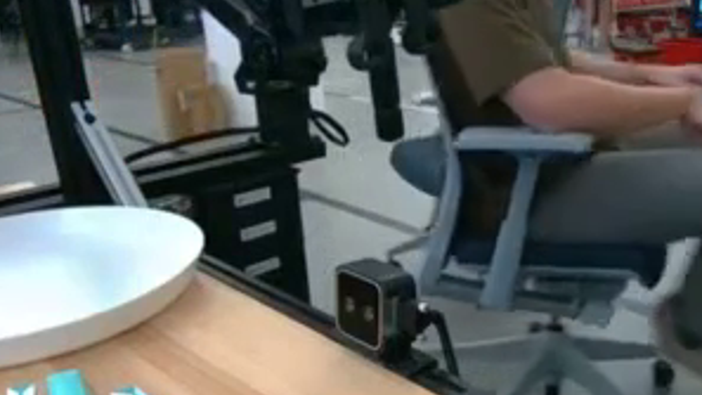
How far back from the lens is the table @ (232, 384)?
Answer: Approx. 446mm.
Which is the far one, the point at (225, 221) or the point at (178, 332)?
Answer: The point at (225, 221).
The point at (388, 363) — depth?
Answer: Approx. 449mm.
